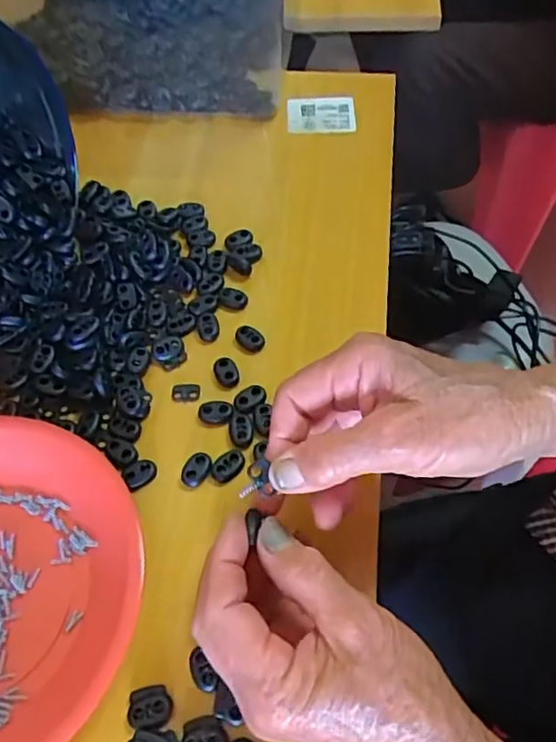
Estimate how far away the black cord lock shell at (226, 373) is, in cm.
39.5
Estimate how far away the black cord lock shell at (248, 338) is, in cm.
40.9
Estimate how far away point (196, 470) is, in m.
0.359
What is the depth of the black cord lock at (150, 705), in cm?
29.6
